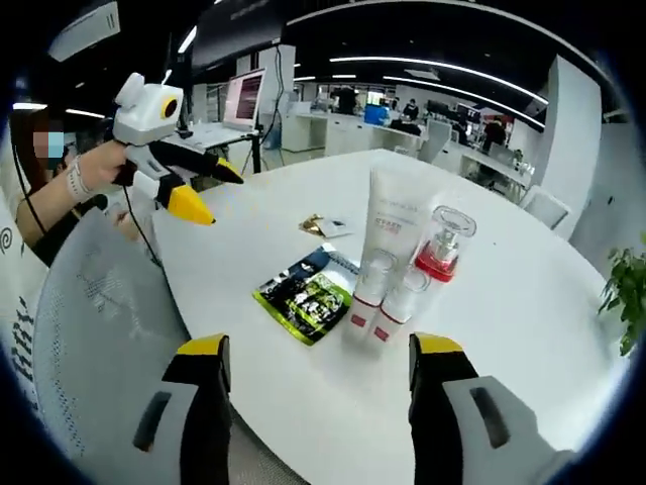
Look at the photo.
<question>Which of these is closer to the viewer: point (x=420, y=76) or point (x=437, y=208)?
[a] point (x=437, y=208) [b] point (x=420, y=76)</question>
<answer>[a]</answer>
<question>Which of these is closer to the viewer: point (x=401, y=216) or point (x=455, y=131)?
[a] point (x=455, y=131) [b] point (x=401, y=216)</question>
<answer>[b]</answer>
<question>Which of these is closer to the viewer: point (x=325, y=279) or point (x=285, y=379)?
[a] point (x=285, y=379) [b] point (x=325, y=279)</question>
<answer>[a]</answer>
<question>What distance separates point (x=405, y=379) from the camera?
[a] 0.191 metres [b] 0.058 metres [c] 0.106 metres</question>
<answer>[a]</answer>
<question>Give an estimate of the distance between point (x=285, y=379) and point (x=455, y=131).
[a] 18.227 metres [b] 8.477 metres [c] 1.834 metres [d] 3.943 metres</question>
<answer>[d]</answer>
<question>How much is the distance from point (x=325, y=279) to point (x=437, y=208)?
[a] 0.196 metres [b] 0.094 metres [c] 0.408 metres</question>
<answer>[a]</answer>
